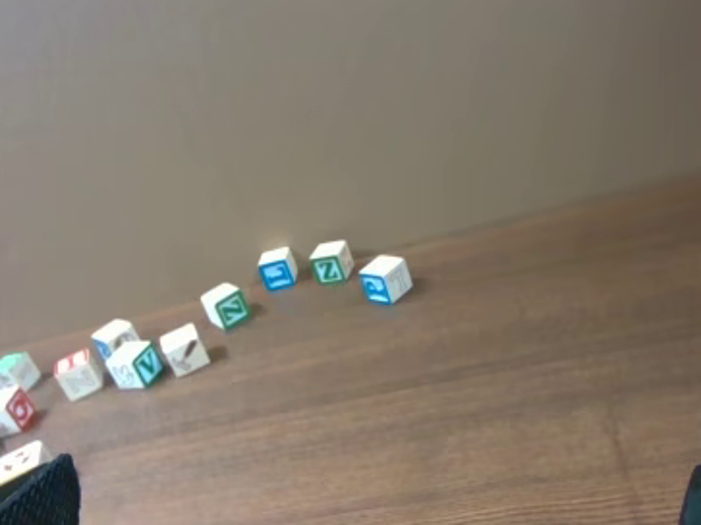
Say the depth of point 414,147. Maybe 23.3 inches.
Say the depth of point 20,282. Maybe 27.4 inches.
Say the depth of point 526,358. Maybe 16.2 inches.
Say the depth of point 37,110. Maybe 23.9 inches.
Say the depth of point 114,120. Maybe 23.9 inches.
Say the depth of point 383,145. Maybe 23.4 inches.
